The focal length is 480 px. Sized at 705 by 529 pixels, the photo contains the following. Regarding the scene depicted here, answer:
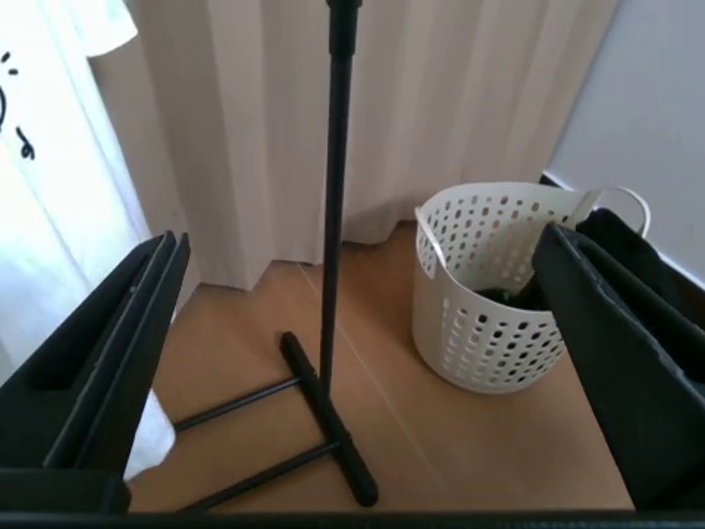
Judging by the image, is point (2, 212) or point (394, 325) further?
point (394, 325)

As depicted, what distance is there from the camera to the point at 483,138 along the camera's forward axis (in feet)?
4.332

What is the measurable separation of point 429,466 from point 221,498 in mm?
403

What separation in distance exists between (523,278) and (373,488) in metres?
0.625

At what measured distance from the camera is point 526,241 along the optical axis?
3.823ft

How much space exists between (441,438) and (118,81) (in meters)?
0.897

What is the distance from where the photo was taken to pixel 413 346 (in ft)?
3.813

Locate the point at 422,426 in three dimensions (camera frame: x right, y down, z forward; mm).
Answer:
(143, 338, 1013)

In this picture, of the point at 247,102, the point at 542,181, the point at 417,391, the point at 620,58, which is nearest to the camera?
the point at 247,102

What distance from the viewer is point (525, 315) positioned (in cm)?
83.2

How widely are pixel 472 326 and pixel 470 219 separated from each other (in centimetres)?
34.1

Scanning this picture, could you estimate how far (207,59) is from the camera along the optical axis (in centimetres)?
79.7

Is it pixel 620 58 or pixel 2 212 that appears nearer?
pixel 2 212

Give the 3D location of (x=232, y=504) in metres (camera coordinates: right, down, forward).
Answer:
(-0.220, 0.439, 0.864)

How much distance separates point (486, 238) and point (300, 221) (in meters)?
0.457

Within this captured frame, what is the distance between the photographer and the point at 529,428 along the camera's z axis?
103.1 cm

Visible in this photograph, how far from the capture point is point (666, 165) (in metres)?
1.233

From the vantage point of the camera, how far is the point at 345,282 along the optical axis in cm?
128.6

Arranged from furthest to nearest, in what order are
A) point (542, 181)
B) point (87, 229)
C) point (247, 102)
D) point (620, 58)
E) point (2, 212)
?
point (542, 181)
point (620, 58)
point (247, 102)
point (87, 229)
point (2, 212)

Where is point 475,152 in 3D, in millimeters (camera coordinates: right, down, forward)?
(334, -310, 1344)

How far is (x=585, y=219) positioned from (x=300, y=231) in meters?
0.635

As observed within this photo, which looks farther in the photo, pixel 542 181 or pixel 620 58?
pixel 542 181

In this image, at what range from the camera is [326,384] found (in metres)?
0.930
